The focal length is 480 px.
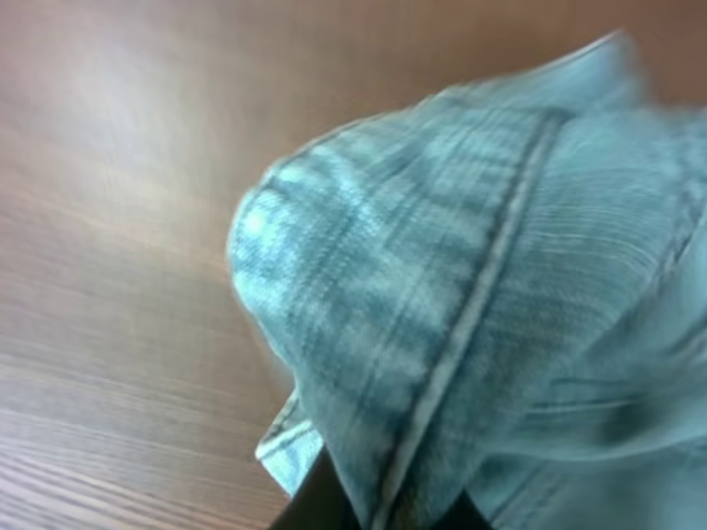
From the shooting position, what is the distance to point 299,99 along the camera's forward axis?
254 mm

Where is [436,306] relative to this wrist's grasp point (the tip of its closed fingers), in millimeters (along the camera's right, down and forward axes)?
(37, -12, 148)

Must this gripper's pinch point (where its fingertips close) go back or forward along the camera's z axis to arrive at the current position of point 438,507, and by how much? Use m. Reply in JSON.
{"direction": "back", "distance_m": 0.036}

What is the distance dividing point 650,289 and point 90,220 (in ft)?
0.999

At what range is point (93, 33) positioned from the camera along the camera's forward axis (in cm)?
24.7

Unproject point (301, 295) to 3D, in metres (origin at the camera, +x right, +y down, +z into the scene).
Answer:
(-0.026, 0.015, 0.247)

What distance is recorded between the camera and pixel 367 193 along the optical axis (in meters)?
0.251

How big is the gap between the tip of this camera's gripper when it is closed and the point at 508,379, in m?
0.183

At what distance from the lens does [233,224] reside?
0.838 feet

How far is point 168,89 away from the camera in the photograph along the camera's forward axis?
0.820 ft

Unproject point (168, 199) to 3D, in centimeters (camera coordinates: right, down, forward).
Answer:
(-9.4, -3.4, 25.3)

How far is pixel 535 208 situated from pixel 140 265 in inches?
8.29

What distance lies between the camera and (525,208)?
0.832 ft

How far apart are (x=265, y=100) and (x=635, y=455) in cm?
28.8

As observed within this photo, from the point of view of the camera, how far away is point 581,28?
0.853 ft

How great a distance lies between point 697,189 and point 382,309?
201 millimetres

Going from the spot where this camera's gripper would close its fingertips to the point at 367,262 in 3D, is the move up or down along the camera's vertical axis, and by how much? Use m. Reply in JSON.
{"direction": "up", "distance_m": 0.035}

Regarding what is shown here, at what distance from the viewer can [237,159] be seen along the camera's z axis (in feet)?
0.833

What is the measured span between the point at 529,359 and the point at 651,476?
107 mm

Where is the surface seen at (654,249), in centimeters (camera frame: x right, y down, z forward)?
(17.2, -0.9, 25.9)

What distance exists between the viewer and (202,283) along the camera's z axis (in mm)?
256
